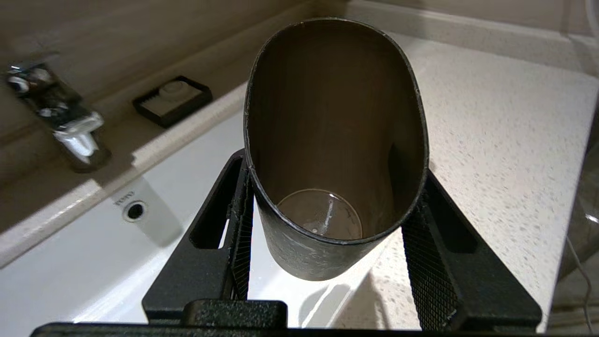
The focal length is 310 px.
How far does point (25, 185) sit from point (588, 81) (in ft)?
2.59

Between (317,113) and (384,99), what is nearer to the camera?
(384,99)

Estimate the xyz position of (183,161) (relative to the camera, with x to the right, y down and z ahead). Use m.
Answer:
(-0.164, -0.015, 0.434)

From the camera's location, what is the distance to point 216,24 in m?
0.52

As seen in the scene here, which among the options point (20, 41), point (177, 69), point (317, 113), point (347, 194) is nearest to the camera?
point (317, 113)

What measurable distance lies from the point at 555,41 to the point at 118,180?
65.9 cm

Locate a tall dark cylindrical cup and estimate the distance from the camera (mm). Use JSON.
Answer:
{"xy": [335, 141], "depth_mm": 164}

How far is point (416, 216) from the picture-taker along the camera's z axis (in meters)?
0.10

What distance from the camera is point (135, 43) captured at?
43.2cm

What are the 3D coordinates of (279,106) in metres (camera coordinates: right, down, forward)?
(-0.009, -0.030, 0.143)

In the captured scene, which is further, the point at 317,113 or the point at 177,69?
the point at 177,69

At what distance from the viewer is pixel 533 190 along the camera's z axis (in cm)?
32.0

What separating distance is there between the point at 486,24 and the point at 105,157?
24.40 inches

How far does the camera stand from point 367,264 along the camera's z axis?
272 mm

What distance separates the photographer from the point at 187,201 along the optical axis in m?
0.46

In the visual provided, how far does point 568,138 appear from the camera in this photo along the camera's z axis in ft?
1.22

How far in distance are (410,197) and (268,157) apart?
3.04 inches

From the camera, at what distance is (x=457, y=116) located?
41.7cm
